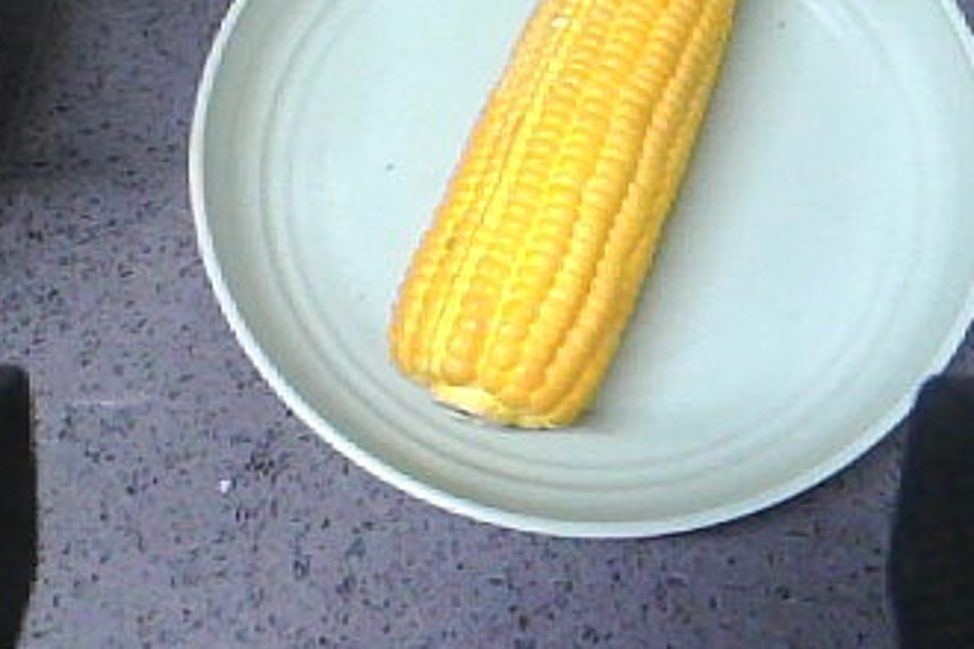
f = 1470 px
The remaining forward travel before the fingers are even with the white plate at 827,246 is 224 mm.
Measured left/right from the fingertips, the white plate at 827,246 sits 88 mm to the right.
